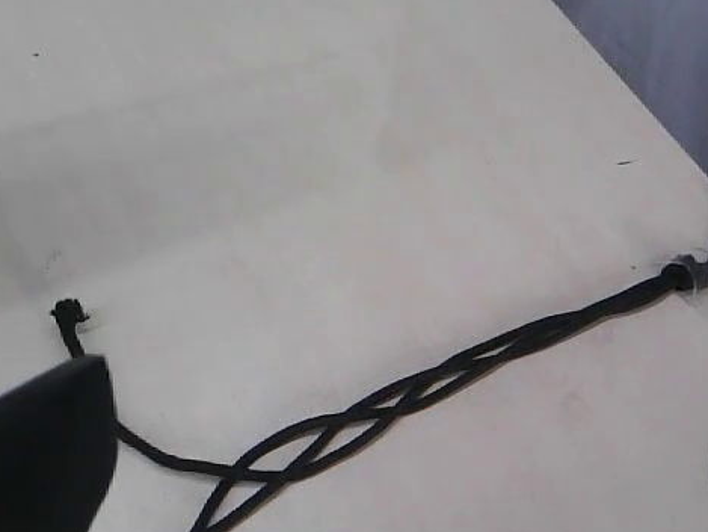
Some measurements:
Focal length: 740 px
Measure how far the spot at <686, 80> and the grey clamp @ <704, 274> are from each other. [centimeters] approx. 50.0 centimeters
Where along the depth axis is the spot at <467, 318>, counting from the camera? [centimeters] approx. 53.8 centimeters
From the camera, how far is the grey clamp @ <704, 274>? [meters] approx. 0.593 meters
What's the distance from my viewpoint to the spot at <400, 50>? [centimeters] approx. 67.1 centimeters
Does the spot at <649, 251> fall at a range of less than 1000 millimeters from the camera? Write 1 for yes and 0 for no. 1
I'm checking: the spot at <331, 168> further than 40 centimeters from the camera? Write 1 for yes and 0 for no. 1
